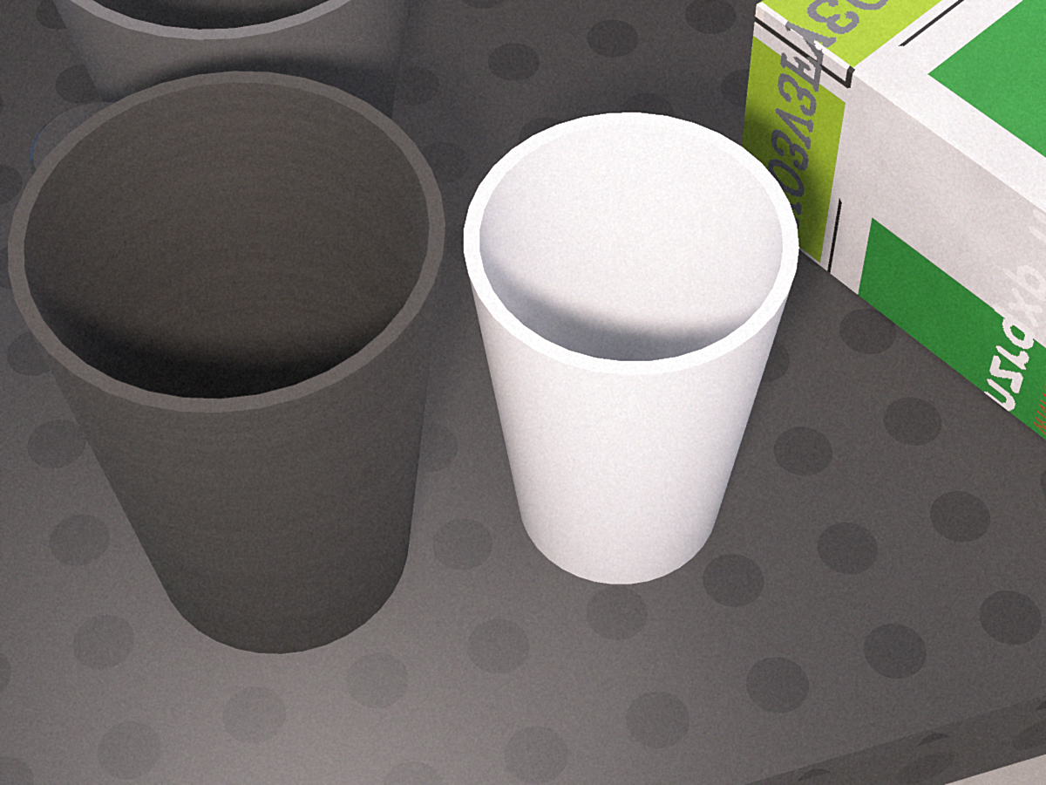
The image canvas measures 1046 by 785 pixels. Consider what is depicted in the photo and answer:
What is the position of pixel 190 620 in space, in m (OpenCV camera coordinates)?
(-0.074, 0.050, 0.508)

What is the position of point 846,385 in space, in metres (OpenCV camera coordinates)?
(0.077, -0.002, 0.547)

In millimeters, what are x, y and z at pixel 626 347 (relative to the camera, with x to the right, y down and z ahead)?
(23, -10, 519)

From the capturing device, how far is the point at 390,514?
0.478m

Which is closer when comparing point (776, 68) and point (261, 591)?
point (261, 591)

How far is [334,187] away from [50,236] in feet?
0.195

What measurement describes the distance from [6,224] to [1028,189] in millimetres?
253

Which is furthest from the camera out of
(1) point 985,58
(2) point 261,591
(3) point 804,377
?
(3) point 804,377

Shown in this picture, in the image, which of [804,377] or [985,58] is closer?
[985,58]

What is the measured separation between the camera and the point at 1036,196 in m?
0.488

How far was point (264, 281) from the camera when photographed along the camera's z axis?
19.48 inches

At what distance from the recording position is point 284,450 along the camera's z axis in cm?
42.4

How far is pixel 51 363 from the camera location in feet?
1.383

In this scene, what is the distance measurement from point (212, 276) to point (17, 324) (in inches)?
3.51

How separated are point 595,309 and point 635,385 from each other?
7.5cm

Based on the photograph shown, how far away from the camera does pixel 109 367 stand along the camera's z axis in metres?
0.479

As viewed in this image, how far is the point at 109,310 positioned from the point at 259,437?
0.236 feet

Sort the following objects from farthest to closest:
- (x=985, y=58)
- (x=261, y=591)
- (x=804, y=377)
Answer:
(x=804, y=377), (x=985, y=58), (x=261, y=591)

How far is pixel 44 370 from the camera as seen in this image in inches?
21.70

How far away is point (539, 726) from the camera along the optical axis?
0.496m

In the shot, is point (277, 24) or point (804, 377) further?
point (804, 377)

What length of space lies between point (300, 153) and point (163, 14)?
13.6cm

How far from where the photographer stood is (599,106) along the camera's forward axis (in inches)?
23.54
